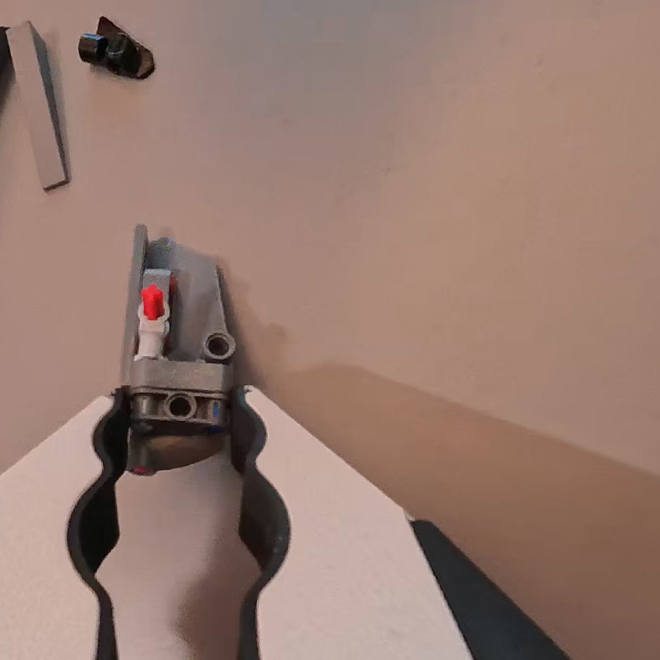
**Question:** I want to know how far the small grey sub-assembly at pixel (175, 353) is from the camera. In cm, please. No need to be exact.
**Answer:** Looks like 15 centimetres.

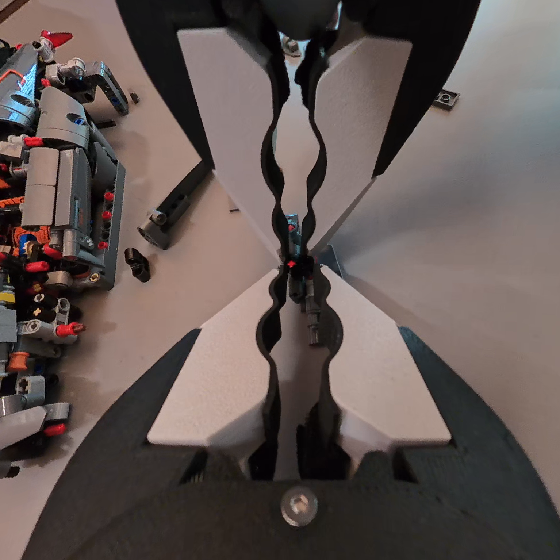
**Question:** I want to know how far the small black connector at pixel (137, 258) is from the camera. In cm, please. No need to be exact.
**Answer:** Looks like 19 centimetres.

